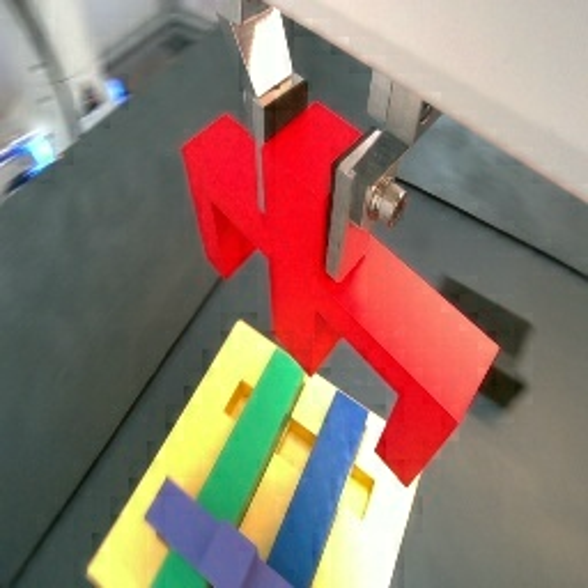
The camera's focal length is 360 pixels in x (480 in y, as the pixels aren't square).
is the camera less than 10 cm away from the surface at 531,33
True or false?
true
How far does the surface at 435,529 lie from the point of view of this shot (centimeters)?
37.5 cm
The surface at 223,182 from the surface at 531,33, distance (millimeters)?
143 mm
